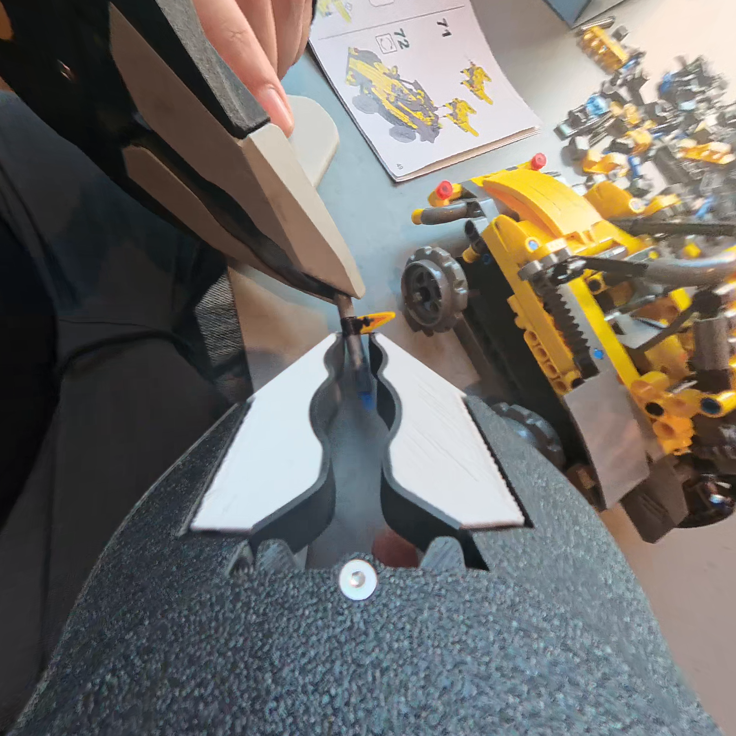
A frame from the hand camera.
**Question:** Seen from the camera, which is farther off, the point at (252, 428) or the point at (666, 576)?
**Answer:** The point at (666, 576)

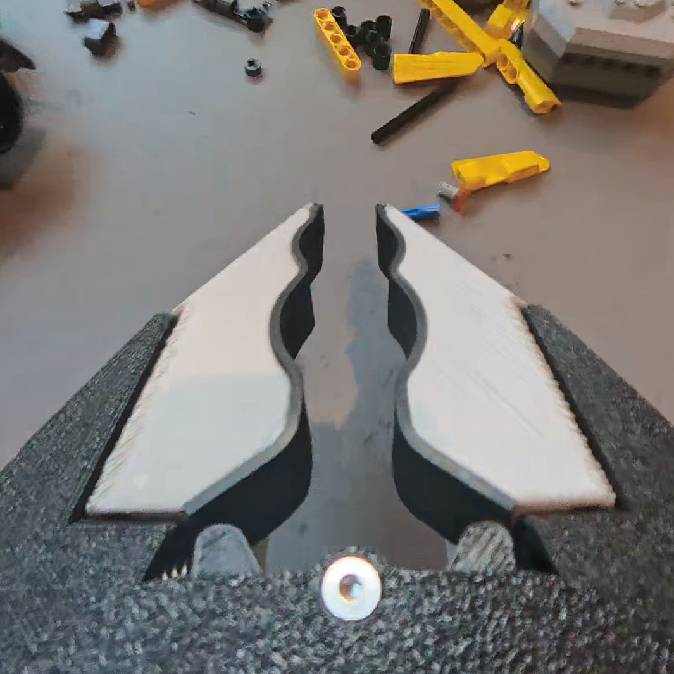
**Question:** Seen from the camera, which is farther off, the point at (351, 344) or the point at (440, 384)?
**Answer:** The point at (351, 344)

